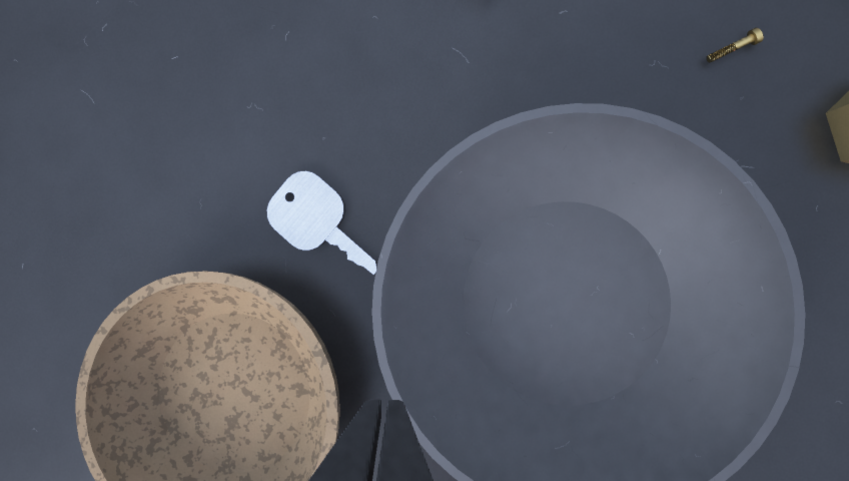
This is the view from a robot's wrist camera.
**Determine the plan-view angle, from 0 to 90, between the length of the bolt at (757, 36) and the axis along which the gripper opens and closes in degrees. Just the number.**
26

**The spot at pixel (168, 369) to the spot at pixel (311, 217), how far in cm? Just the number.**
8.8

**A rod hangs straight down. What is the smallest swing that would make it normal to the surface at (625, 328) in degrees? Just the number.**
0

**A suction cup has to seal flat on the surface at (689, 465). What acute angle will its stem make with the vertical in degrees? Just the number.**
66

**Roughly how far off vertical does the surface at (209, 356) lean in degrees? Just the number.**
90

